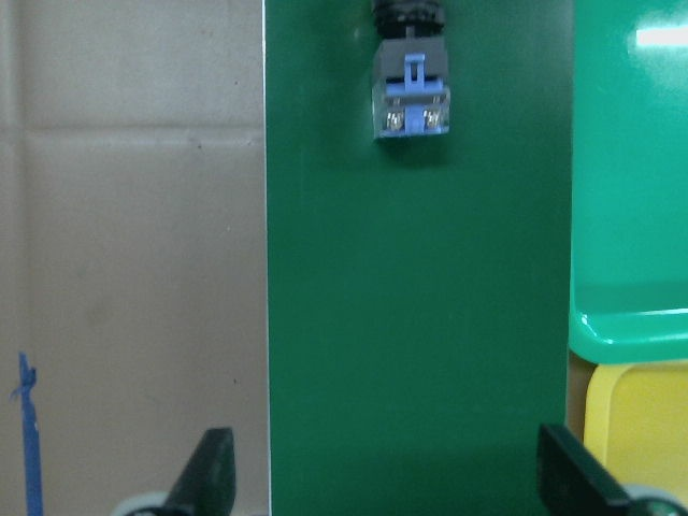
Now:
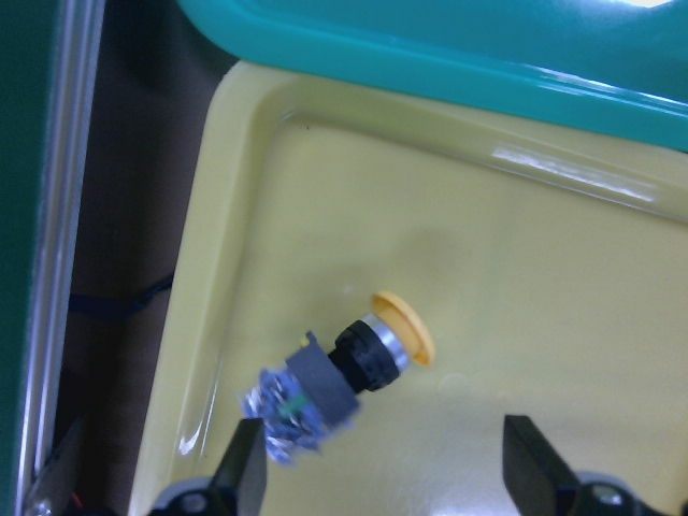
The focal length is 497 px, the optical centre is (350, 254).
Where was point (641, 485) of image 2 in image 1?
out of view
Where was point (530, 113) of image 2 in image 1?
out of view
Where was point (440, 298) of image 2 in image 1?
out of view
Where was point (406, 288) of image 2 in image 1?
out of view
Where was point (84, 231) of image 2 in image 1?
hidden
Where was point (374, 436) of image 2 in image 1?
out of view
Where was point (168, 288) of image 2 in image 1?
hidden
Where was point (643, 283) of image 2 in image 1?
out of view
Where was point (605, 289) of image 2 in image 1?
out of view
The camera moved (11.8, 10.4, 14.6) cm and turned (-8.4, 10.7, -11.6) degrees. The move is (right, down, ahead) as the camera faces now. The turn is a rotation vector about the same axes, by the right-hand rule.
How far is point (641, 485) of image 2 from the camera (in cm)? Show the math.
Same point in image 1: out of view, so can't triangulate
Estimated depth ~ 28.2 cm
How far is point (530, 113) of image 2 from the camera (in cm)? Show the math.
Same point in image 1: out of view, so can't triangulate
Estimated depth ~ 19.3 cm
